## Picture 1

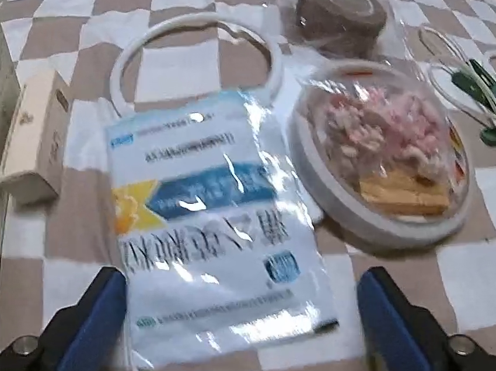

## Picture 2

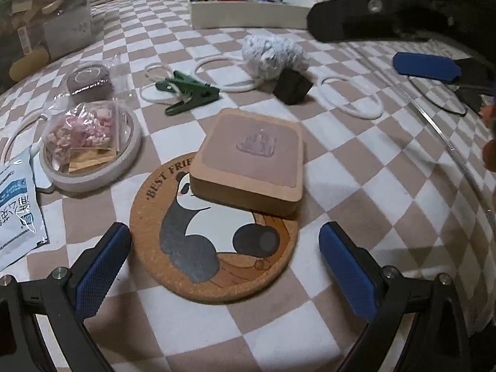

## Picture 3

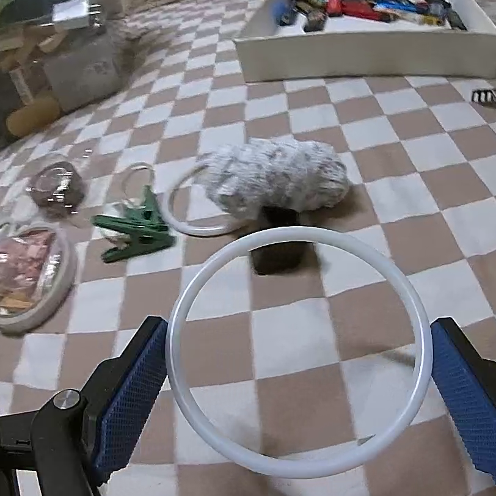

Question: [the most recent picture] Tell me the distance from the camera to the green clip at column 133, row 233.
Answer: It's about 0.218 metres away.

